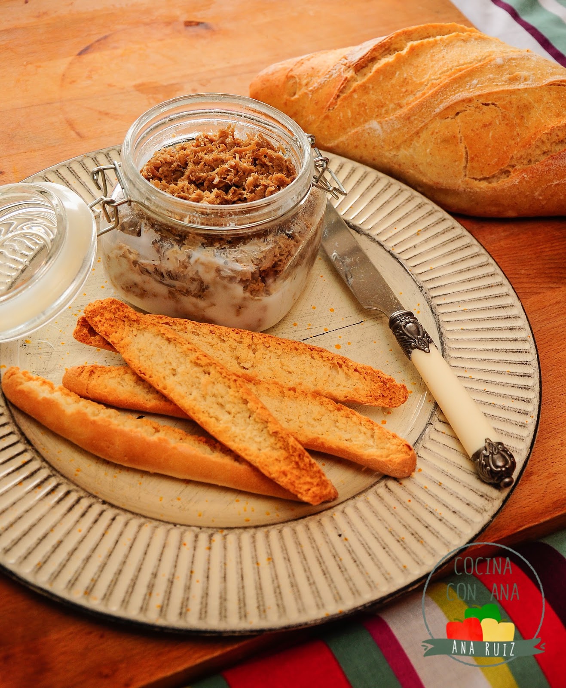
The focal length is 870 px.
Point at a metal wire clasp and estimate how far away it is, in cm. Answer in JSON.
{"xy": [105, 198], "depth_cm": 43.7}
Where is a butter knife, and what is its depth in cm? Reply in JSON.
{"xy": [419, 354], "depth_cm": 45.1}
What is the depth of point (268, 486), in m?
0.402
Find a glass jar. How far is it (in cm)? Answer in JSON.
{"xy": [213, 236], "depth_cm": 42.6}
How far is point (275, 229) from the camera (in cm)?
43.8
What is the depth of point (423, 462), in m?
0.427
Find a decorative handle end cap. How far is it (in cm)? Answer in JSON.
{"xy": [495, 464], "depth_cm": 41.0}
